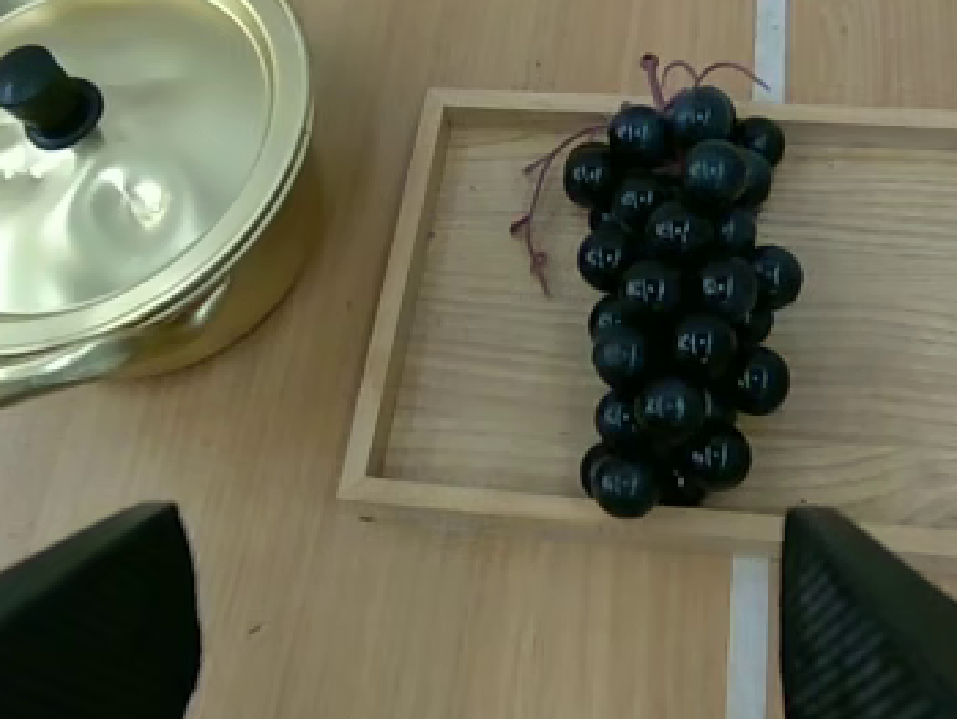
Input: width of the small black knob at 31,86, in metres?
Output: about 0.020 metres
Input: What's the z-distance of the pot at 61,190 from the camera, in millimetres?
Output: about 341 millimetres
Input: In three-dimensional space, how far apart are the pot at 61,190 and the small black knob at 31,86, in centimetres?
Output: about 3.4 centimetres
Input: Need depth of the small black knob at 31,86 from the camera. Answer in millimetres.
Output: about 327 millimetres
